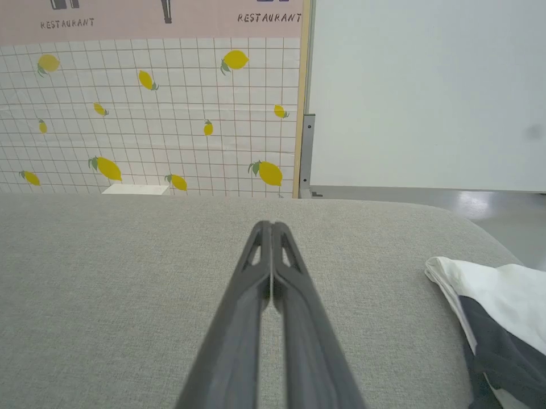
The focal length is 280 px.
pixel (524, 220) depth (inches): 44.2
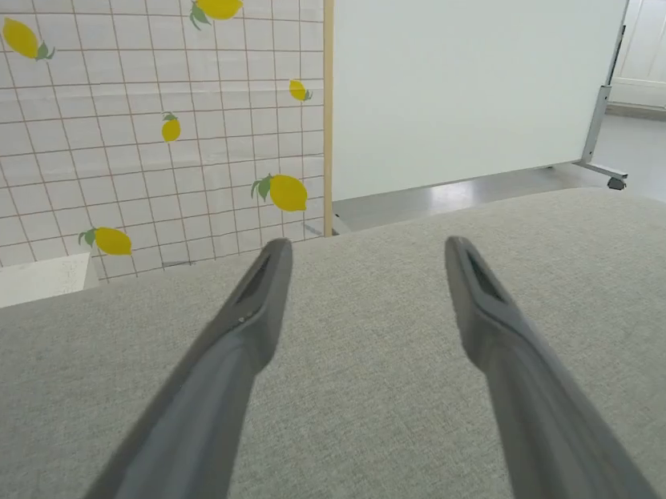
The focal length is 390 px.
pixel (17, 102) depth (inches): 23.4
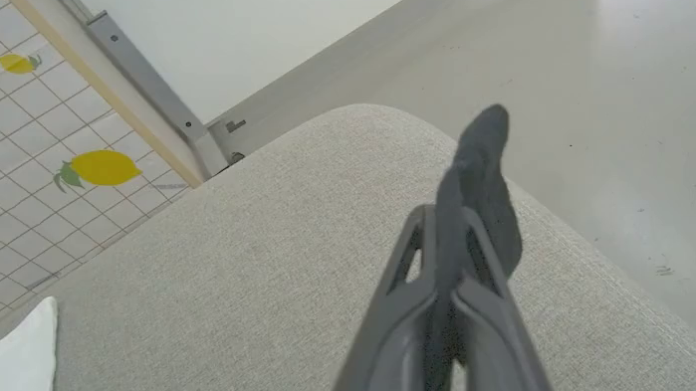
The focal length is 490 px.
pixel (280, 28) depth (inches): 42.6
